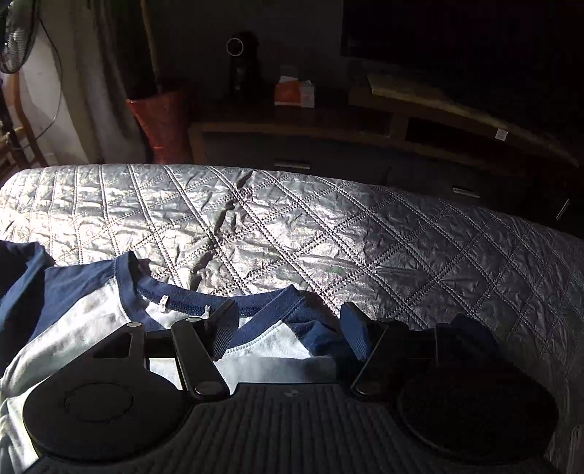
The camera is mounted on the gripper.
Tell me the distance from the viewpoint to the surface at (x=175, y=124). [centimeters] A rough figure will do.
Roughly 76 centimeters.

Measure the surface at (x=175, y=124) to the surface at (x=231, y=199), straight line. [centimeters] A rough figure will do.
About 65 centimeters, straight-line.

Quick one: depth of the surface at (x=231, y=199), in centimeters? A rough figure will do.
The surface at (x=231, y=199) sits about 29 centimeters away.

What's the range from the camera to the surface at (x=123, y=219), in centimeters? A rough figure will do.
The camera is 28 centimeters from the surface at (x=123, y=219).

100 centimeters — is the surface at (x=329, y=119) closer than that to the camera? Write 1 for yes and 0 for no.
1

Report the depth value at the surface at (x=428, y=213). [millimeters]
287 millimeters, roughly.

